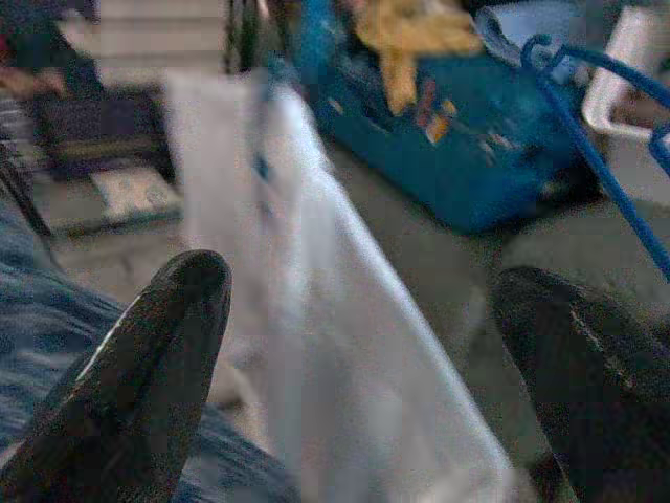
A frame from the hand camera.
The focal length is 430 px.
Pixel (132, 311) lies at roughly 2.8 inches from the camera.
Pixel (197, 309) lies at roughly 3.0 inches from the camera.
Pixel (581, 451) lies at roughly 2.7 inches from the camera.
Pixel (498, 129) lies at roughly 22.8 inches from the camera.
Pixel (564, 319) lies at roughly 3.0 inches from the camera.
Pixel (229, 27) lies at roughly 38.2 inches from the camera.
